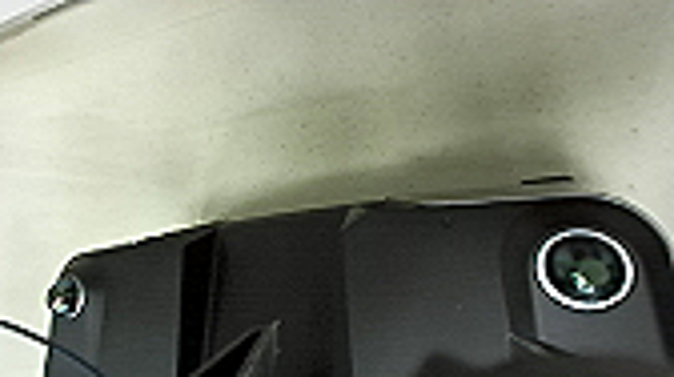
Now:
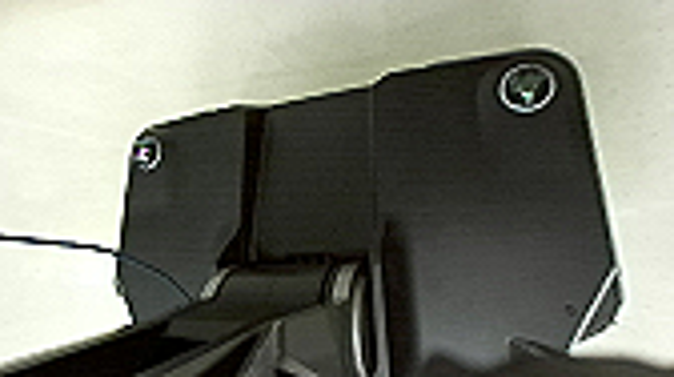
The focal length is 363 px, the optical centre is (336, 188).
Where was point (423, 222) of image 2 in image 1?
out of view
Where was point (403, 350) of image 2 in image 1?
out of view
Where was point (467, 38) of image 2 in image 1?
[477, 103]
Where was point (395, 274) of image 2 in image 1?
out of view
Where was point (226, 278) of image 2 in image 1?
out of view
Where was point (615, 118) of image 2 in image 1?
out of view
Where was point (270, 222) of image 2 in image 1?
out of view
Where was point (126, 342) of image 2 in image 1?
out of view
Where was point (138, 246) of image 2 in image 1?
out of view
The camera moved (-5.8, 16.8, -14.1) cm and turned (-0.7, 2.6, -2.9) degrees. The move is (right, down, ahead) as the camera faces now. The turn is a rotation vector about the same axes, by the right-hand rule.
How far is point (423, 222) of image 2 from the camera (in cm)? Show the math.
Same point in image 1: out of view, so can't triangulate
Depth by eye ≈ 40.5 cm
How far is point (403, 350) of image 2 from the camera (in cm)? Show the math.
Same point in image 1: out of view, so can't triangulate
Depth by eye ≈ 38.3 cm
